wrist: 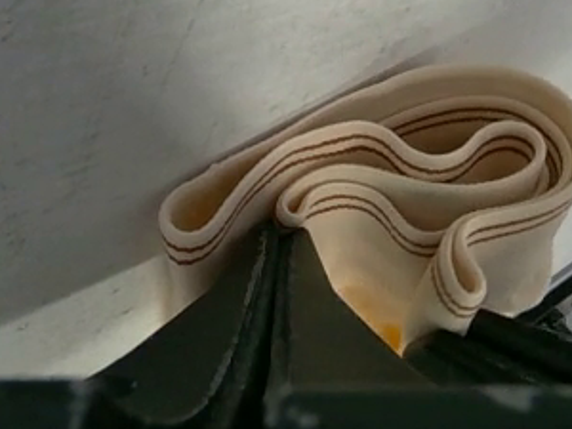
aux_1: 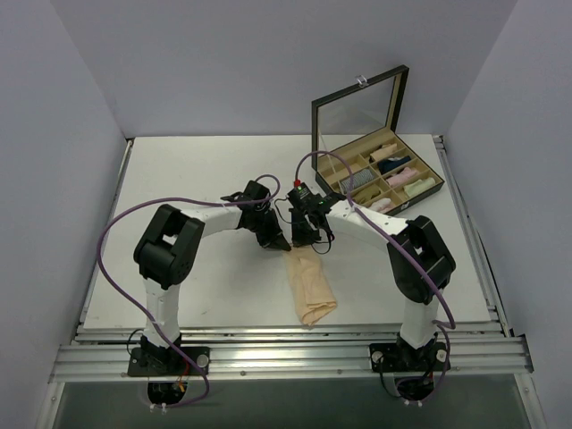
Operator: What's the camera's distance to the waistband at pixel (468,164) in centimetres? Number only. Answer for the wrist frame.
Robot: 14.9
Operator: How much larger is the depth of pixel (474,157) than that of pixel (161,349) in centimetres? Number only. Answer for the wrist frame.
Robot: 6.0
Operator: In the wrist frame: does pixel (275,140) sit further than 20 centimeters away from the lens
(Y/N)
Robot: N.
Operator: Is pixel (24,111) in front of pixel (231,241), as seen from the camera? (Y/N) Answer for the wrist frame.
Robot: Y.
